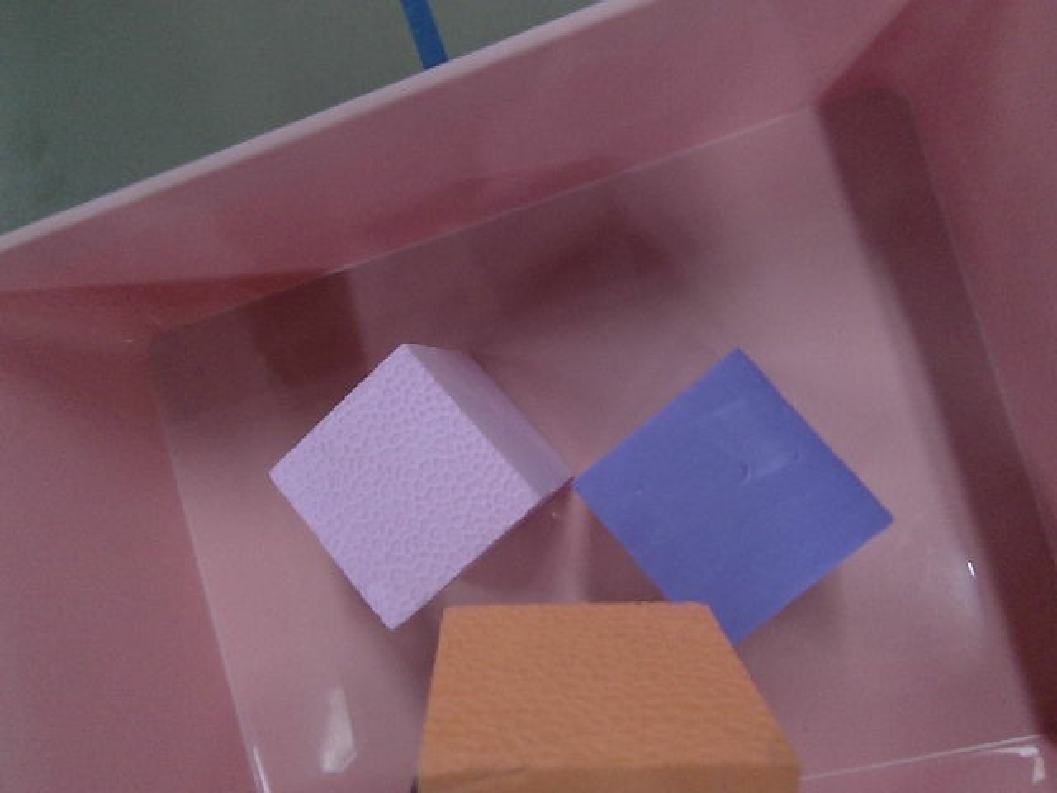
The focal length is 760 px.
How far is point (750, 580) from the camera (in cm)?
20.6
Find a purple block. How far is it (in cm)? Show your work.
Position in the image: (423, 463)
Edge pixels: (347, 396), (481, 551)
Apparent size = √((481 - 347)² + (551 - 396)²) = 205 px
True size ≈ 6.1 cm
Depth = focal length × true size / apparent size = 760 × 6.1 / 205 = 22.6 cm
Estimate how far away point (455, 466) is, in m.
0.222
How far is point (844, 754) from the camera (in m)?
0.260
